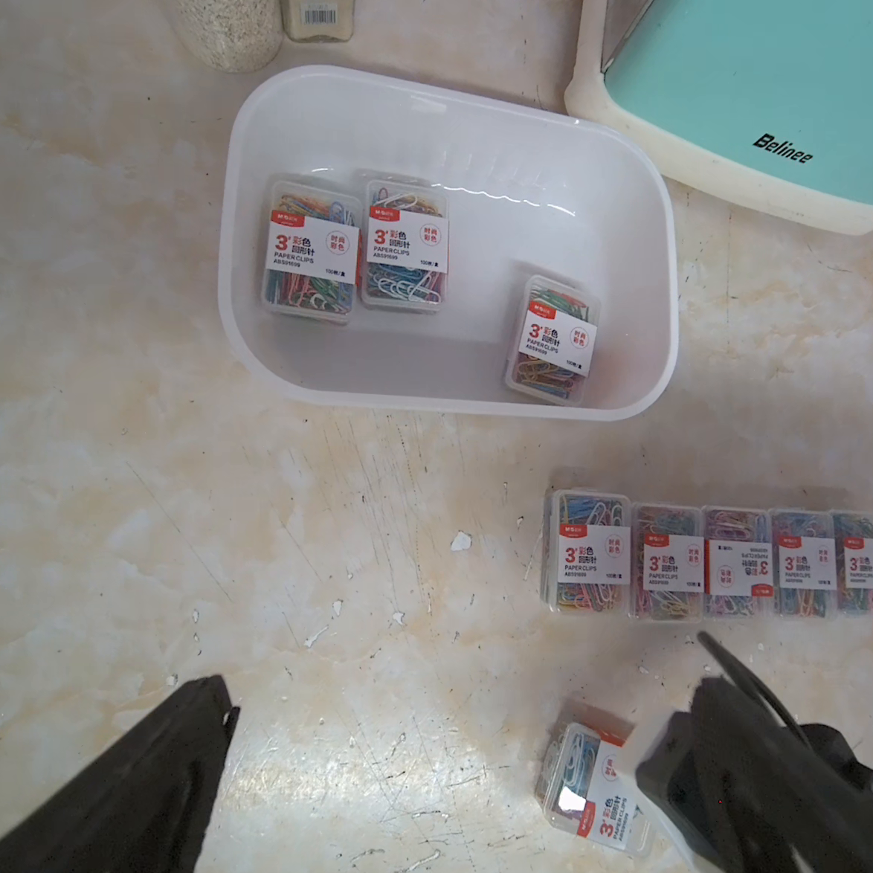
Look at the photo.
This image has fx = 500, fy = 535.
Measure how far the white low-walled plastic storage box located at <560, 206> is from the gripper's fingertips.
(A) 32 cm
(B) 68 cm
(A)
